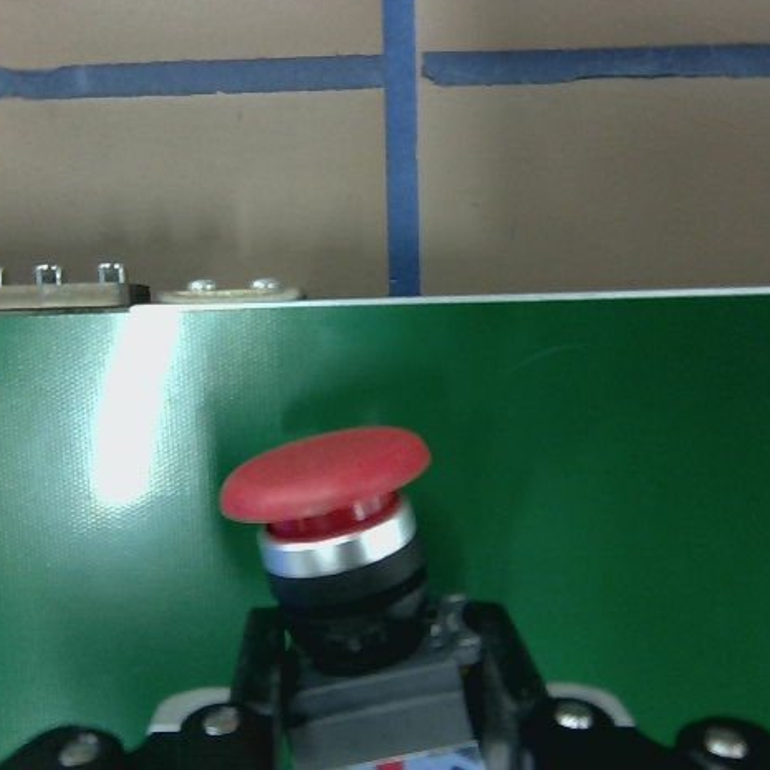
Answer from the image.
To get my fingers lined up with the red button @ (340, 471), which way and how far do I move sideways? Use inches. Left by 0.4 inches.
